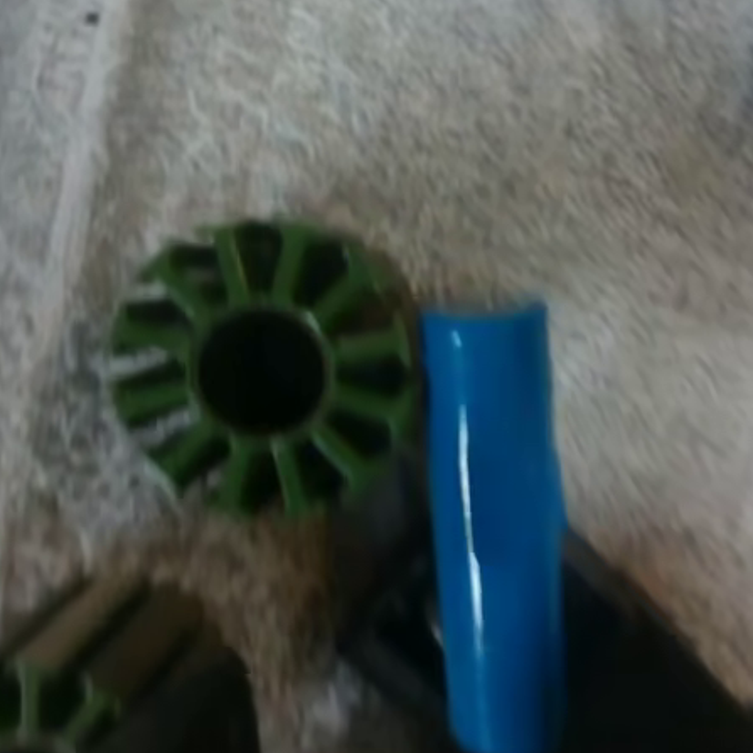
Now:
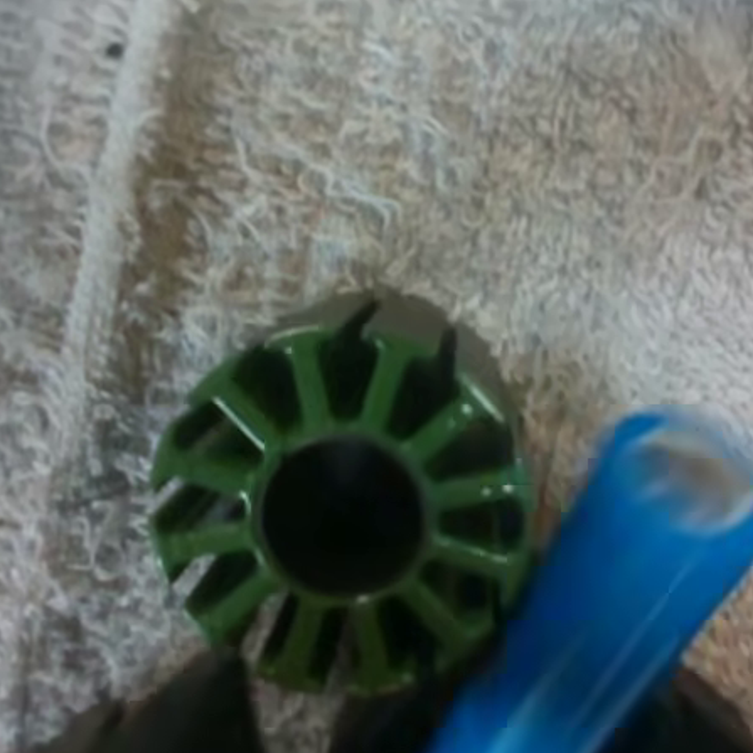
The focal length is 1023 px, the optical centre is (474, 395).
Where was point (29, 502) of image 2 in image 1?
[16, 392]
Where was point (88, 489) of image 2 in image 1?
[65, 383]
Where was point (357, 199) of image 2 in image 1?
[287, 137]
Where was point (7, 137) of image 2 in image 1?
[5, 90]
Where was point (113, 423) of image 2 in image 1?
[87, 326]
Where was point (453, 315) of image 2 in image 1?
[369, 238]
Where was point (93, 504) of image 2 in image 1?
[69, 397]
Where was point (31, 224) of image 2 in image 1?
[22, 160]
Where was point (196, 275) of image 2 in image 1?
[155, 200]
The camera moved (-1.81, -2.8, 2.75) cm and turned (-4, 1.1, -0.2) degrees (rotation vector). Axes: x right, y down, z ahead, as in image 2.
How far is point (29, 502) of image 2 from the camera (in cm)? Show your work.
In image 1: (16, 392)
Lens distortion: small
Corrected for the turn = (16, 392) rotated by (4, -1.1, 0.2) degrees = (-9, 318)
Disparity in y = 318 − 502 = -184 px
Pixels from centre = 318 − 395 = -77 px
Depth = (focal length × move down − pixels from centre × move ahead) ÷ disparity = (1023 × (-2.8) − (-77) × 2.75) ÷ (-184) = (-2864.4 − (-211.75)) ÷ (-184) = -2652.65 ÷ (-184) = 14.4 cm
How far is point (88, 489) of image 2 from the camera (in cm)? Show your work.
In image 1: (65, 383)
Lens distortion: small
Corrected for the turn = (65, 383) rotated by (4, -1.1, 0.2) degrees = (41, 310)
Disparity in y = 310 − 489 = -179 px
Pixels from centre = 310 − 395 = -85 px
Depth = (focal length × move down − pixels from centre × move ahead) ÷ disparity = (1023 × (-2.8) − (-85) × 2.75) ÷ (-179) = (-2864.4 − (-233.75)) ÷ (-179) = -2630.65 ÷ (-179) = 14.7 cm
